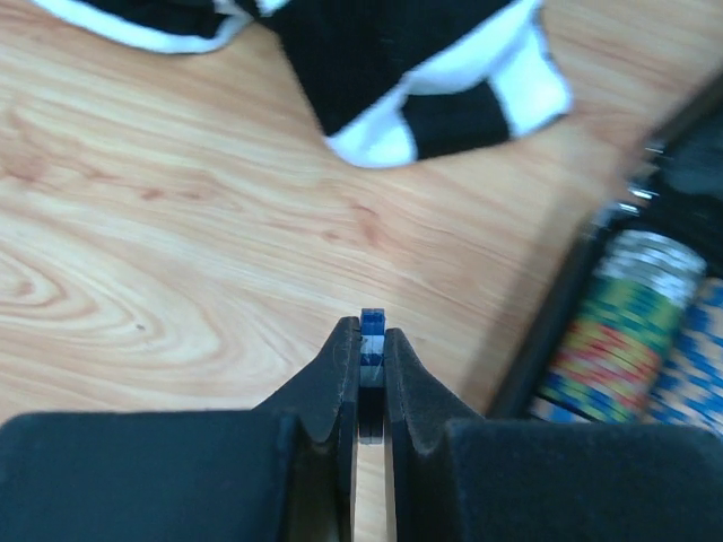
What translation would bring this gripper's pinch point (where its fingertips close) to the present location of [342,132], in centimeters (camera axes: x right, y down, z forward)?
(-1.2, -8.3, 7.5)

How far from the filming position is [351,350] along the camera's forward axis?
0.380 ft

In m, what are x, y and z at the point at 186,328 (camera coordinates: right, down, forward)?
(-0.087, 0.029, 0.246)

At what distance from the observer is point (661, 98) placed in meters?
0.271

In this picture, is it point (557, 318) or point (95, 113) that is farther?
point (95, 113)

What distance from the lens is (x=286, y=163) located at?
26.2 cm

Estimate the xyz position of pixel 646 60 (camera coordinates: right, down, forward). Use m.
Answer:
(0.165, -0.122, 0.275)

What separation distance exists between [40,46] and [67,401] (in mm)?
194

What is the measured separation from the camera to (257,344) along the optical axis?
0.245 m

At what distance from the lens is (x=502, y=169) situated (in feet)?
0.862

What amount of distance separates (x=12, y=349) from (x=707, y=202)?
0.336 m

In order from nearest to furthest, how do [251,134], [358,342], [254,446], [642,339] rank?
[254,446] < [358,342] < [642,339] < [251,134]

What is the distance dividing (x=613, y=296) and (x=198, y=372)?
0.648ft

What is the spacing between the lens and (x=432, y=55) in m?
0.214

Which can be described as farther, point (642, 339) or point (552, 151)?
point (552, 151)

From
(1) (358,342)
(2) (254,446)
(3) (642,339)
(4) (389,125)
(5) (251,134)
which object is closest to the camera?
(2) (254,446)

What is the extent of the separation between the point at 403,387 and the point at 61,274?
226 mm

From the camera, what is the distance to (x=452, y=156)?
264mm

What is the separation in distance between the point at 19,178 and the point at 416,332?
22.2 cm

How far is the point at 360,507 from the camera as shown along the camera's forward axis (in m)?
0.231

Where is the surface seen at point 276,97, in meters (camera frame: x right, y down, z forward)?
(-0.047, -0.095, 0.269)

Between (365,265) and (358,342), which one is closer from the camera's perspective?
(358,342)

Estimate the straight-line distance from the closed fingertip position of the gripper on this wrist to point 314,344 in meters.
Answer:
0.101

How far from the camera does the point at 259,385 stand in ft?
0.793

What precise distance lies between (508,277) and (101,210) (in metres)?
0.215

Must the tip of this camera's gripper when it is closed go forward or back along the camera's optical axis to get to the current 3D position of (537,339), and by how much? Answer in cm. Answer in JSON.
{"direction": "forward", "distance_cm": 7.0}

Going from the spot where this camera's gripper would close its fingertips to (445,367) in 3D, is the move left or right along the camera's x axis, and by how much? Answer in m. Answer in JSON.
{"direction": "right", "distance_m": 0.038}
